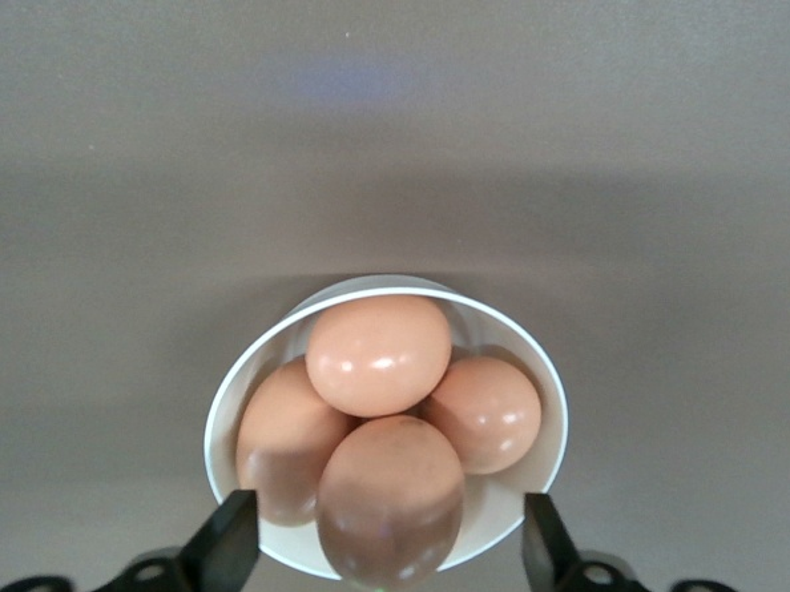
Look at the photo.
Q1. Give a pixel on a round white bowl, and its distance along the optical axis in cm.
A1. (544, 386), 18 cm

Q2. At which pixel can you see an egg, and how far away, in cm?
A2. (390, 502), 15 cm

